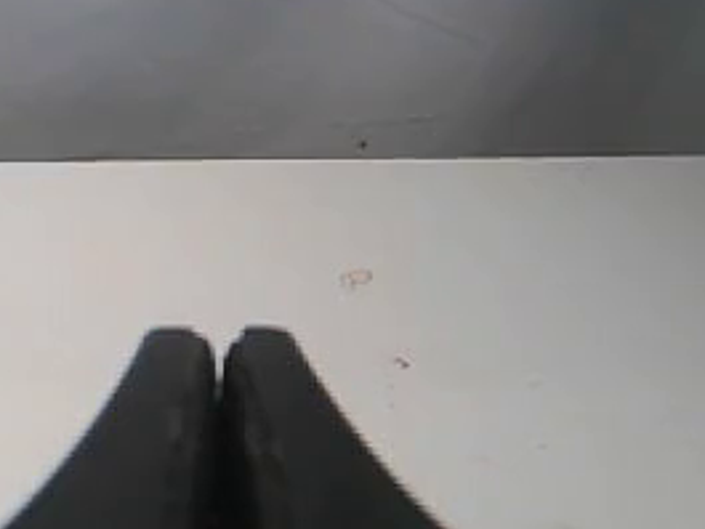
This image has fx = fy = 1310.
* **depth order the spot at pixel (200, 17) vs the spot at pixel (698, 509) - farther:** The spot at pixel (200, 17)
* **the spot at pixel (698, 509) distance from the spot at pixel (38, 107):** 601 mm
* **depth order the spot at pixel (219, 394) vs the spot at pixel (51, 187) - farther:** The spot at pixel (51, 187)
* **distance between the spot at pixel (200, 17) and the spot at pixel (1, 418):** 477 mm
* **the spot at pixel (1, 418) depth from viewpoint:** 493 mm
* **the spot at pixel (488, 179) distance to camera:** 690 mm
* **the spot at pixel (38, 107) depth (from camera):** 928 mm
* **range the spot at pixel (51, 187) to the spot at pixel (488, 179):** 226 mm
